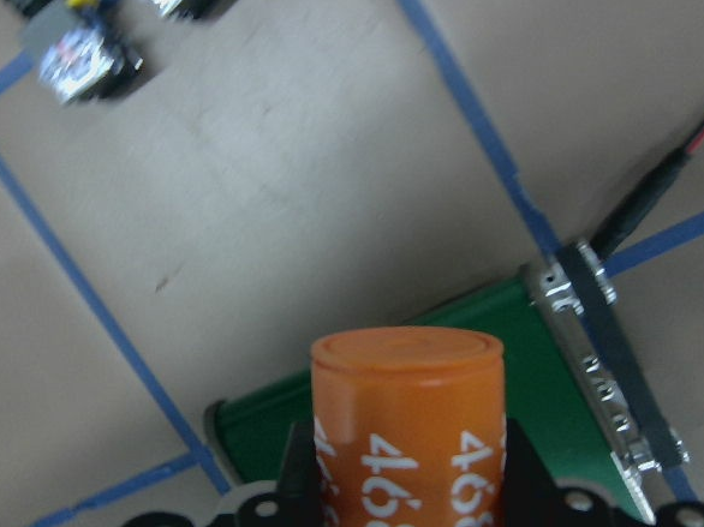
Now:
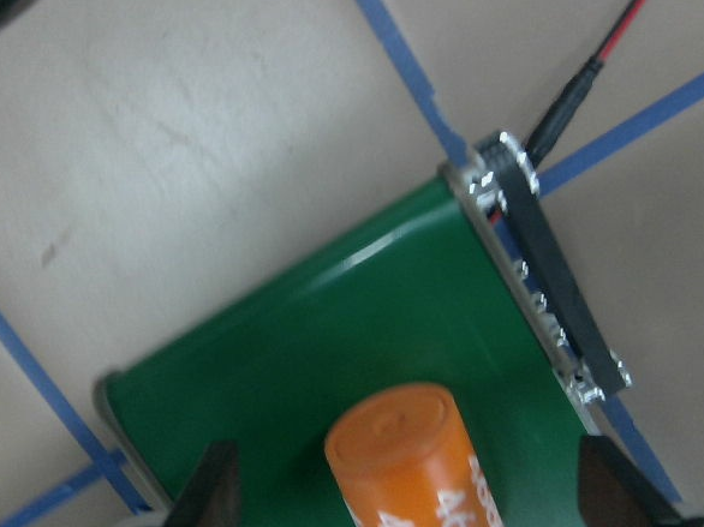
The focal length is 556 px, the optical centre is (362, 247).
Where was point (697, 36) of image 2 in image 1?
out of view
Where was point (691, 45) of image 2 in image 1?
out of view
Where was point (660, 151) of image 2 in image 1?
out of view
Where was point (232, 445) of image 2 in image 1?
on the gripper
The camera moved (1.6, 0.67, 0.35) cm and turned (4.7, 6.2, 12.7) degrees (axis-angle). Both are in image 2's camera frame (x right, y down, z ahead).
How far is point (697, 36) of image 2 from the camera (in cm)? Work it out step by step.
Same point in image 1: out of view, so can't triangulate
Depth ≈ 26.4 cm
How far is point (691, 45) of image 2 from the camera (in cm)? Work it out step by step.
Same point in image 1: out of view, so can't triangulate
Depth ≈ 26.5 cm
